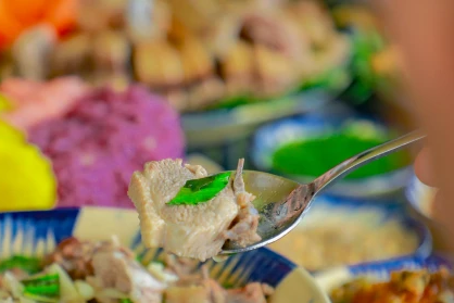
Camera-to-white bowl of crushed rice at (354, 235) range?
707 mm

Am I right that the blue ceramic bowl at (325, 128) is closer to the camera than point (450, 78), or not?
no

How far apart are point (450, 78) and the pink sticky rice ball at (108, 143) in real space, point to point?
374 mm

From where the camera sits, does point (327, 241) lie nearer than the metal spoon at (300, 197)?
no

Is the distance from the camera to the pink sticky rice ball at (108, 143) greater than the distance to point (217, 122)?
no

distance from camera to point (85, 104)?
724 mm

